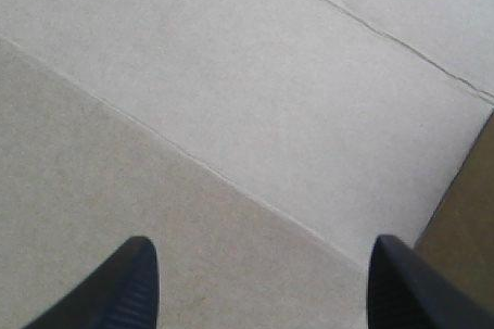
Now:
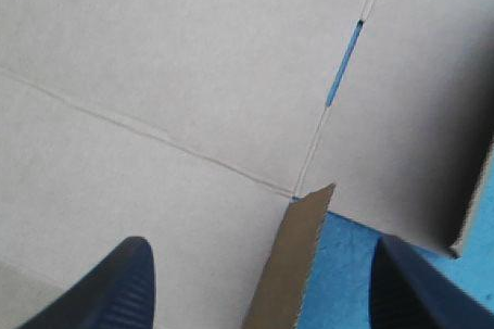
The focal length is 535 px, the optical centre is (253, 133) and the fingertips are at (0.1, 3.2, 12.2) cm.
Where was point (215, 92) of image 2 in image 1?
out of view
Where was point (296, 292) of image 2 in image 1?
out of view
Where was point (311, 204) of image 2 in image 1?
out of view
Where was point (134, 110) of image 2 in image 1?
out of view
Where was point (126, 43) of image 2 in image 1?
out of view
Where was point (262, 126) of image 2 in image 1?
[472, 5]
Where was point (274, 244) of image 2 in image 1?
[465, 161]
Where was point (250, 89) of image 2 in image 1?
out of view
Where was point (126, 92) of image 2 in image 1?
out of view
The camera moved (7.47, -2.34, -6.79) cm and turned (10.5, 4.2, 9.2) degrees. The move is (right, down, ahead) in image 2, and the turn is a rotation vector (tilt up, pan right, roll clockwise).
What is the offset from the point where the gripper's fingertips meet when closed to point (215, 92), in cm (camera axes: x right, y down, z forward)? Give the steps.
In image 1: out of view, so can't triangulate
Depth ≈ 35.1 cm
Right of the camera = (x − centre x) × depth ÷ focal length = (215 − 253) × 35.1 ÷ 535 = -2.5 cm
Down from the camera = (y − centre y) × depth ÷ focal length = (92 − 133) × 35.1 ÷ 535 = -2.7 cm
Offset = (right, down, depth) − fingertips = (-2.5, -2.7, 35.1) − (0.1, 3.2, 12.2) = (-2.6, -5.9, 22.9) cm
Between the fingers? no
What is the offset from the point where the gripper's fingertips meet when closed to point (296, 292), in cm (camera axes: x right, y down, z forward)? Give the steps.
In image 1: out of view, so can't triangulate
Depth ≈ 25.6 cm
Right of the camera = (x − centre x) × depth ÷ focal length = (296 − 253) × 25.6 ÷ 535 = 2.1 cm
Down from the camera = (y − centre y) × depth ÷ focal length = (292 − 133) × 25.6 ÷ 535 = 7.6 cm
Offset = (right, down, depth) − fingertips = (2.1, 7.6, 25.6) − (0.1, 3.2, 12.2) = (2.0, 4.4, 13.4) cm
Between the fingers? no
